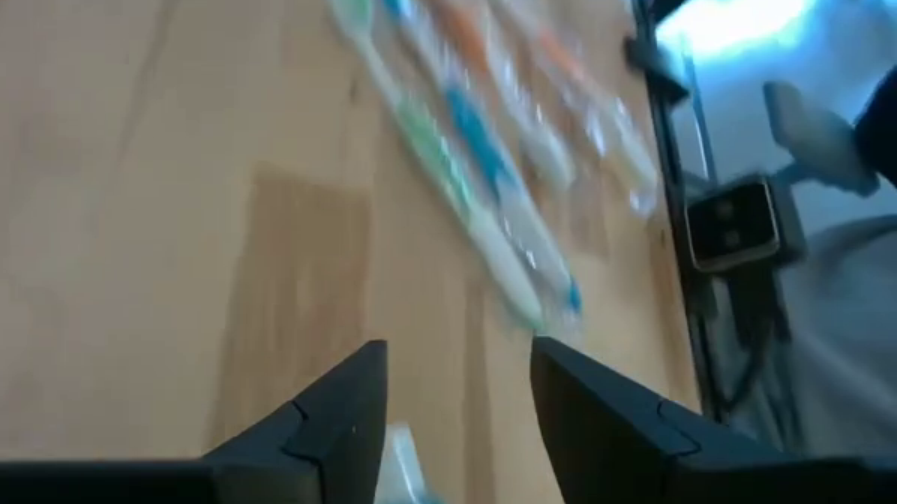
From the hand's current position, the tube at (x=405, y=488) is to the left.
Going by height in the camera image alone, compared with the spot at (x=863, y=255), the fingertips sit lower.
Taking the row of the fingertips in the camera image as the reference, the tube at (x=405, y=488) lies below it.
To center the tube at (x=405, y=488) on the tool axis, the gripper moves 1.5cm left and 5.8cm down.
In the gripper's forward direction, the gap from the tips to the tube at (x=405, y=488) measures 1.9cm.
